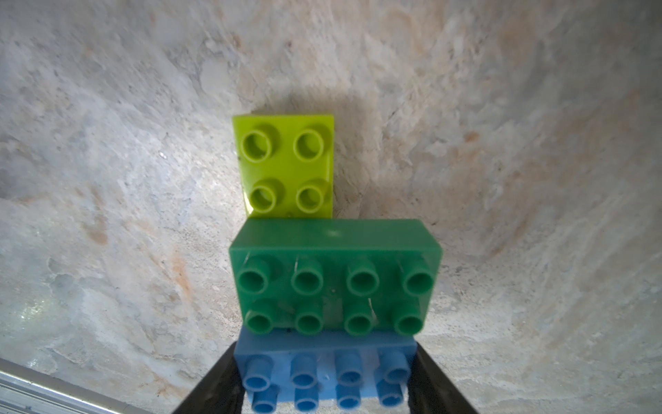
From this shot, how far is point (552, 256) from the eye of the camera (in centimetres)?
11.4

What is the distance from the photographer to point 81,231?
113mm

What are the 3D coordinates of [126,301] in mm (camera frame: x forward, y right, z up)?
(132, -110, -44)

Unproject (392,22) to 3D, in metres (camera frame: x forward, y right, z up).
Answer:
(0.079, 0.024, 0.062)

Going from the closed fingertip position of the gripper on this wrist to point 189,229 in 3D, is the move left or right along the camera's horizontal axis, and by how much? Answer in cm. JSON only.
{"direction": "left", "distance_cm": 6.4}

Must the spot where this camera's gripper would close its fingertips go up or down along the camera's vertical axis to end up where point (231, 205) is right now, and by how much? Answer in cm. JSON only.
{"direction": "up", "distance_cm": 5.6}

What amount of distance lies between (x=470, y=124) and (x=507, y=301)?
0.308 feet

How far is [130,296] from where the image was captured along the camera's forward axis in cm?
13.0

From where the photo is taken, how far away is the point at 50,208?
109mm

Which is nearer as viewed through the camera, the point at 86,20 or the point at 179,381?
the point at 86,20

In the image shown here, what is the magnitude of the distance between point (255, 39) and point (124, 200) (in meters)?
0.088

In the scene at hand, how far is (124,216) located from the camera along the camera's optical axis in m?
0.110

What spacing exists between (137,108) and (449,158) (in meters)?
0.126

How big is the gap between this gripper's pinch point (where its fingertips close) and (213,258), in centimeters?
6.8

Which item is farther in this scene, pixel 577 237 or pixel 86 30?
pixel 577 237

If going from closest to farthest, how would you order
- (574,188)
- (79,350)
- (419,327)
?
(419,327)
(574,188)
(79,350)

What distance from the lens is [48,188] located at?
104mm

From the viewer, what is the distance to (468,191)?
0.333 feet

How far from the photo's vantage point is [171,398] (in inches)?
6.75

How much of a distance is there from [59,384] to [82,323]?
2.86 inches

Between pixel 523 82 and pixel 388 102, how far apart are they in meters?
0.049

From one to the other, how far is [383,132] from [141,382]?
8.61 inches

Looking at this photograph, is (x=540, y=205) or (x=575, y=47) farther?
(x=540, y=205)

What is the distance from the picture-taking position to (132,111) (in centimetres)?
9.1

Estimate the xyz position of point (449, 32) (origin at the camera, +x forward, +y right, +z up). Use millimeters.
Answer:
(80, 44, 60)

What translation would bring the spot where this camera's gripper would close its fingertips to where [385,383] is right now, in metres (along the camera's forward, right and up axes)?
(-0.012, 0.023, -0.004)

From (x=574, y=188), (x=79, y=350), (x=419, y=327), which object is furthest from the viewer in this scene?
(x=79, y=350)
